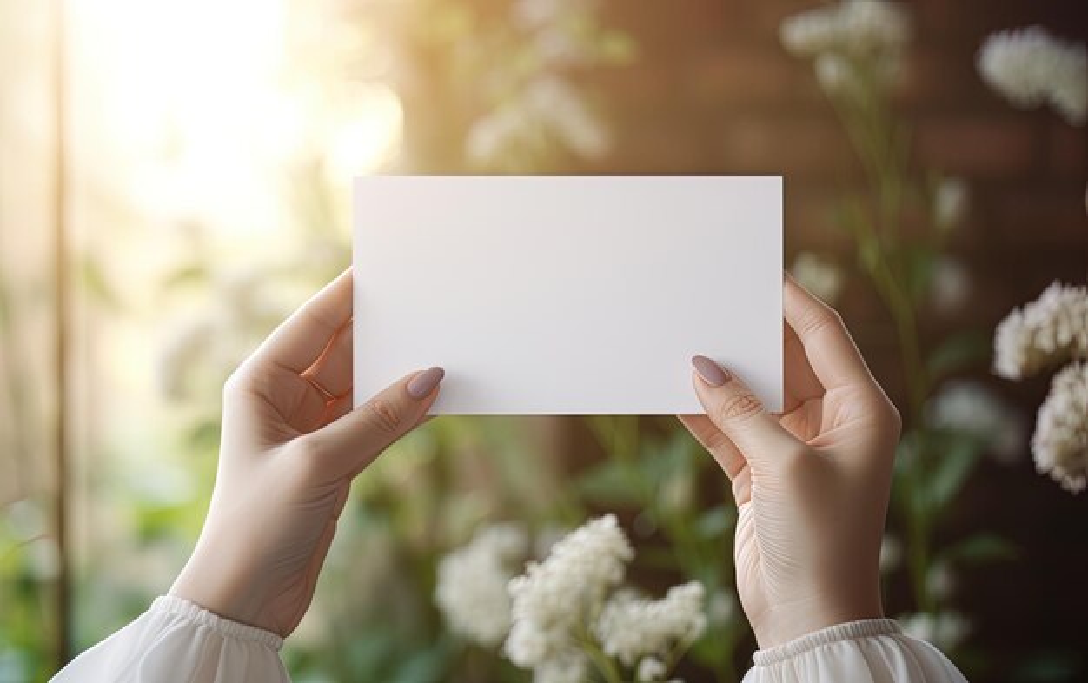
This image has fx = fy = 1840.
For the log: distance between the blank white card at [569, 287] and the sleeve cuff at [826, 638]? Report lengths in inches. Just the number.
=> 7.3
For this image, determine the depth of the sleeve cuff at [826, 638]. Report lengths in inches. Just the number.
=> 29.5
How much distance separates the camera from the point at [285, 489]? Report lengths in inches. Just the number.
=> 29.6
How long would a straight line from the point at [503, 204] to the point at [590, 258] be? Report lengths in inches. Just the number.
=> 1.8
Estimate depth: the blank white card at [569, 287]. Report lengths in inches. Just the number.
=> 31.6
